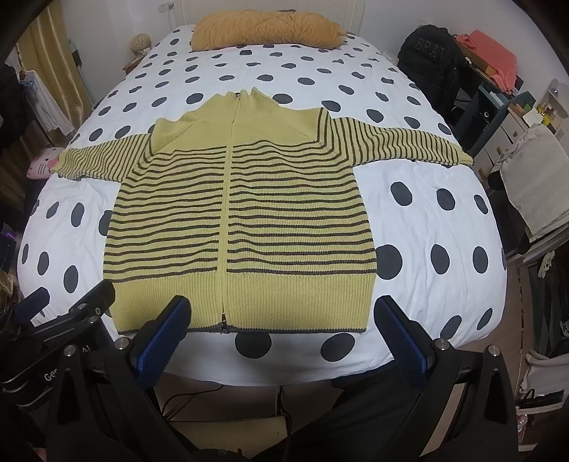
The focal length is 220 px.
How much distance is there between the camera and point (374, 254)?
34.7cm

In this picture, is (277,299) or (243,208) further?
(243,208)

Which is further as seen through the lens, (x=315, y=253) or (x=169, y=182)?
(x=169, y=182)

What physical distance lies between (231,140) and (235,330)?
1.293 feet

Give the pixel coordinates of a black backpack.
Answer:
(430, 60)

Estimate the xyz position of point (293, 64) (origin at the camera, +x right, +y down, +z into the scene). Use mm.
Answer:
(48, -686, 689)

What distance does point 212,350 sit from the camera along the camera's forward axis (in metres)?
0.316

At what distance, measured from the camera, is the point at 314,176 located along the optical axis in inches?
16.48

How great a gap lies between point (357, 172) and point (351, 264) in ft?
0.685

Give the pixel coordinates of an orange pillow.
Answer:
(267, 30)

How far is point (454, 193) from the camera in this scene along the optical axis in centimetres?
42.6

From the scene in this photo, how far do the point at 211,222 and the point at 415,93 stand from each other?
0.910 metres

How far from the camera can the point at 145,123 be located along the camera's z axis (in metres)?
0.508

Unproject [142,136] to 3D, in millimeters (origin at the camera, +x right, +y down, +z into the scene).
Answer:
(-377, -265, 461)

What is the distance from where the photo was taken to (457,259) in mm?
355

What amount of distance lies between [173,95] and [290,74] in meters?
0.422

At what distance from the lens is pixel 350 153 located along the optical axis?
443mm

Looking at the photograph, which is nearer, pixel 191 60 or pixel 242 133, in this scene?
pixel 242 133

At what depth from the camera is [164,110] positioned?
53.5cm
